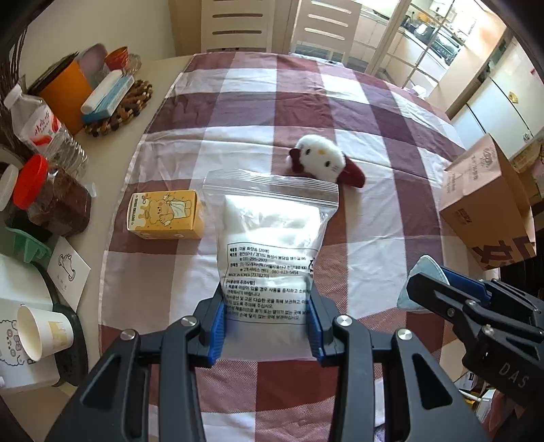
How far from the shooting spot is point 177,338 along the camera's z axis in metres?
0.07

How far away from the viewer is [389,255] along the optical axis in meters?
0.26

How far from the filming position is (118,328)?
193mm

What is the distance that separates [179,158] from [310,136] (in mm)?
187

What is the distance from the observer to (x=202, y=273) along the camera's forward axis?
0.23m

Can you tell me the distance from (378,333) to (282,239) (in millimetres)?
66

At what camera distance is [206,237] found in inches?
9.63

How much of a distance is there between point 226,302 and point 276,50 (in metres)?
1.29

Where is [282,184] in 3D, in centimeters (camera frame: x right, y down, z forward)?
(1.0, -2.7, 12.9)

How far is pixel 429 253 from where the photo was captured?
27.2 cm

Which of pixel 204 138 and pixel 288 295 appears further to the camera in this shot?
pixel 204 138

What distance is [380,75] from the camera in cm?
181.7

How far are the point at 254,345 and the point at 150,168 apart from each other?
0.930 feet

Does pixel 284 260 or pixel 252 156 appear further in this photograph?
pixel 252 156

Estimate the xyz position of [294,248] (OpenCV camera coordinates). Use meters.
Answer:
(0.014, 0.011, 0.106)

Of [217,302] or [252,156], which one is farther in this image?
[252,156]

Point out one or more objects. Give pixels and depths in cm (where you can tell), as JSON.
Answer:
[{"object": "paper cup", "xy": [44, 333]}, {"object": "red bow", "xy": [352, 174], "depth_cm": 27.0}, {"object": "yellow carton", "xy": [165, 214], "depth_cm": 20.1}, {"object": "cardboard box", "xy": [490, 204]}, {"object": "woven trivet", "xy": [119, 112], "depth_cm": 27.9}]

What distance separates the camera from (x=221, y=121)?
30.6 cm
